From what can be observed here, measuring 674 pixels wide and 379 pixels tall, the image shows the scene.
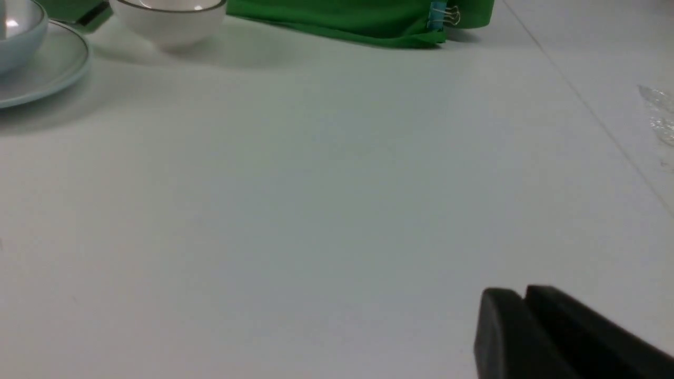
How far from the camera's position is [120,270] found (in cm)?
27.0

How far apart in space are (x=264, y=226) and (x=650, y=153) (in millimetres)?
404

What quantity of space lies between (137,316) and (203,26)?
31.5 centimetres

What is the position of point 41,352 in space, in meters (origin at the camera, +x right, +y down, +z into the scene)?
(-0.144, 0.073, 0.226)

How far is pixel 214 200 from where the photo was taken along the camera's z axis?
328mm

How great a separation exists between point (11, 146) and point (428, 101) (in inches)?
14.29

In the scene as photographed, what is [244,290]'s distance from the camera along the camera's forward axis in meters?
0.27

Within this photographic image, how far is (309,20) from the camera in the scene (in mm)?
595

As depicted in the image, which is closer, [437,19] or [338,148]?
[338,148]

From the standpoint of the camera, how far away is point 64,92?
40.1cm

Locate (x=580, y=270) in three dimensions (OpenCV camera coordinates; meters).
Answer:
(0.161, 0.050, 0.332)

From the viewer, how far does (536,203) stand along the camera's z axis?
0.39 meters

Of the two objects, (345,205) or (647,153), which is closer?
(345,205)

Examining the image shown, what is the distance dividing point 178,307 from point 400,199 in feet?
0.58

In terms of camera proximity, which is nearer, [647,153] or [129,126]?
[129,126]

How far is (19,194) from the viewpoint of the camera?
30.2 centimetres

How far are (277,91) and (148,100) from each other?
0.12 metres

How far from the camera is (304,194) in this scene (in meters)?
0.35

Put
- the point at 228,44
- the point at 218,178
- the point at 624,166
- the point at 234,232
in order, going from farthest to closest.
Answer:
the point at 228,44, the point at 624,166, the point at 218,178, the point at 234,232

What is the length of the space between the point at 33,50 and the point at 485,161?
0.38 meters

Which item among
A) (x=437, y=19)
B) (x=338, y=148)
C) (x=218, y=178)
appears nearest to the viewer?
(x=218, y=178)

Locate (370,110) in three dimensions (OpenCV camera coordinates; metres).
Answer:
(0.023, -0.085, 0.463)

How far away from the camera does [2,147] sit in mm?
334
